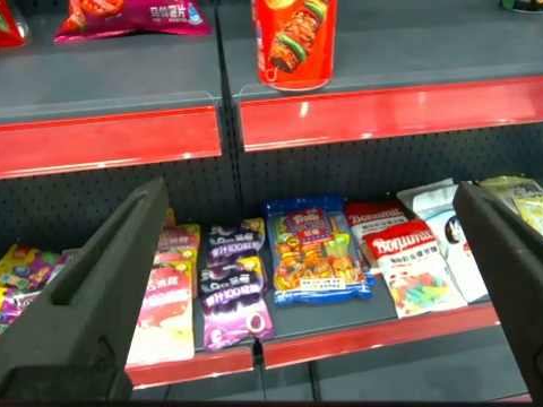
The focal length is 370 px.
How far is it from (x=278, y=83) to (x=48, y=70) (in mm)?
228

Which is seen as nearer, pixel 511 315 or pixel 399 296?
pixel 511 315

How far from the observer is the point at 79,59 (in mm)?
379

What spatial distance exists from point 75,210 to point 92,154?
49.8 centimetres

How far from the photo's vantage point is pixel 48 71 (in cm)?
35.6

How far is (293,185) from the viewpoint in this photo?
0.758 metres

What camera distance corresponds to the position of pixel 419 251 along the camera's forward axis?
64.4 cm

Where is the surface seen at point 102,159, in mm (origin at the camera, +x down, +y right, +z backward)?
(-34, -132, -294)

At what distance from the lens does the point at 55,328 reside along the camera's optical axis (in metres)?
0.077

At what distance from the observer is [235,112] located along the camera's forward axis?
295mm

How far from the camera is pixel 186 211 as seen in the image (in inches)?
30.13

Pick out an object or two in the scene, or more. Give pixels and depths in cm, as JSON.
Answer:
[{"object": "candy packets", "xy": [315, 254], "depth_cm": 65.2}]

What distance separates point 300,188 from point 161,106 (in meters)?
0.506

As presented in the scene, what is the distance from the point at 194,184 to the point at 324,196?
268mm

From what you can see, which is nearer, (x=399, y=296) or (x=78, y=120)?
(x=78, y=120)

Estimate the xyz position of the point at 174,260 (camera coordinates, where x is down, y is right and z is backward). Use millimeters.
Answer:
(104, -172, -669)

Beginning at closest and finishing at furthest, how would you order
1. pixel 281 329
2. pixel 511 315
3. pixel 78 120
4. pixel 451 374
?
1. pixel 511 315
2. pixel 78 120
3. pixel 281 329
4. pixel 451 374

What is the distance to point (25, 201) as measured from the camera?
2.287 ft
